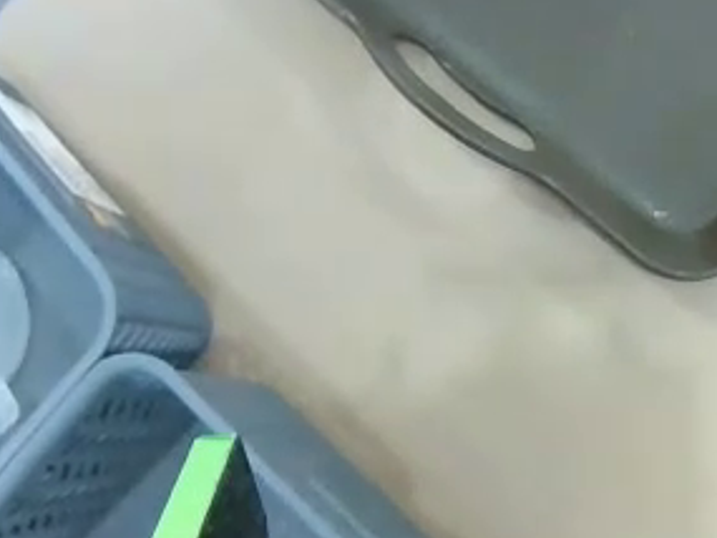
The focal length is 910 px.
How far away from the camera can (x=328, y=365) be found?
16.94 inches

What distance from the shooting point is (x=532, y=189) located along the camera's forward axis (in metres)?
0.42

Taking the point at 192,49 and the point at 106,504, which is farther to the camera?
the point at 192,49

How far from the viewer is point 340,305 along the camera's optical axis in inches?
16.98

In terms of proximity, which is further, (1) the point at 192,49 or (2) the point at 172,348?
(1) the point at 192,49

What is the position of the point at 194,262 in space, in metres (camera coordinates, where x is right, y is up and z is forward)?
(-0.081, 0.002, 0.448)

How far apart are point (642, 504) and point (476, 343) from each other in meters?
0.11

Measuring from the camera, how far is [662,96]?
0.40m

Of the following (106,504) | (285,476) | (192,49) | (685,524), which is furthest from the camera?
(192,49)

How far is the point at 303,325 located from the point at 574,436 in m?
0.14

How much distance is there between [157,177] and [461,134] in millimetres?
163

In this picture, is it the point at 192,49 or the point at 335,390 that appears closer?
the point at 335,390

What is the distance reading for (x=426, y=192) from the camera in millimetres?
426

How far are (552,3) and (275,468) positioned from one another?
0.25m

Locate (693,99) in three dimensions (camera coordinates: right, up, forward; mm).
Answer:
(154, 77, 398)

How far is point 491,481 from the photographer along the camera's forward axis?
1.344ft

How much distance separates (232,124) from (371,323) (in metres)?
0.12

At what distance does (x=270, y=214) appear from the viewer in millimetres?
442

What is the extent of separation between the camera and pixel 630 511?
1.296ft

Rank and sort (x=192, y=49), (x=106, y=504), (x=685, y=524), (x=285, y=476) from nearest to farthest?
1. (x=285, y=476)
2. (x=685, y=524)
3. (x=106, y=504)
4. (x=192, y=49)

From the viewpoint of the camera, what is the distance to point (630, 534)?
394 millimetres

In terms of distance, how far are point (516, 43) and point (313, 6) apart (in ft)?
0.34

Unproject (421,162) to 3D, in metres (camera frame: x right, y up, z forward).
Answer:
(0.029, 0.050, 0.428)
